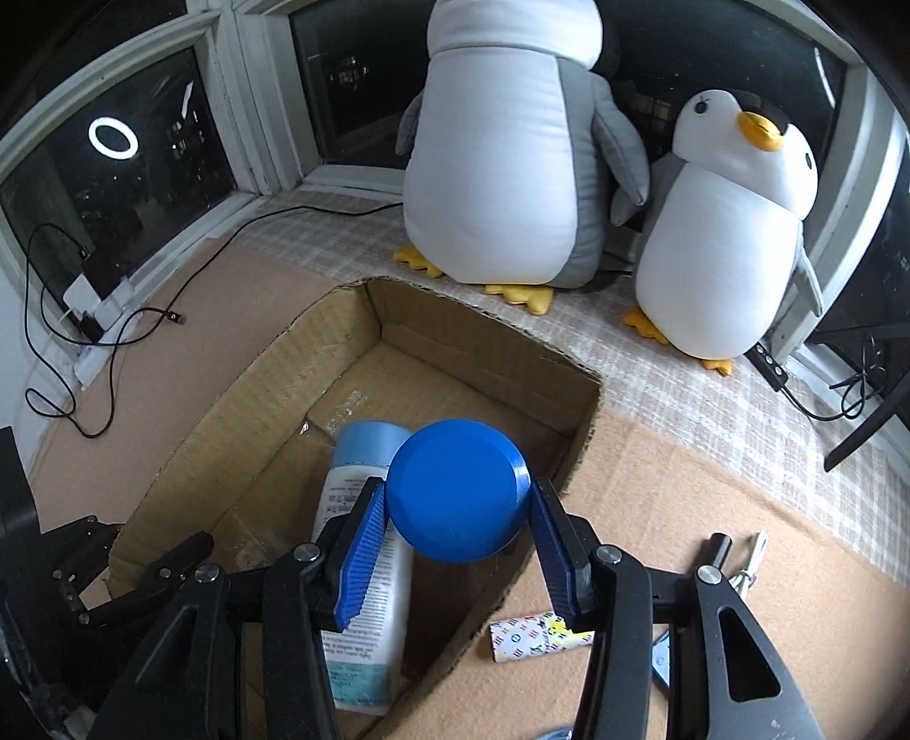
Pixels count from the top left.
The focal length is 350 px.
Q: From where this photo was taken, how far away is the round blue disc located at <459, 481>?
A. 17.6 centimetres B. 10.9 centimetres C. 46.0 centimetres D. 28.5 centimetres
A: B. 10.9 centimetres
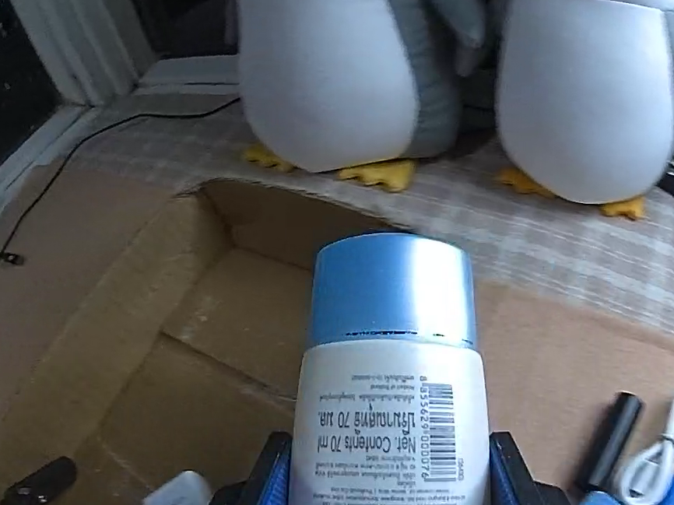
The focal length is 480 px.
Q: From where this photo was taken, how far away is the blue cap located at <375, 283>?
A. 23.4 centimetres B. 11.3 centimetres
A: B. 11.3 centimetres
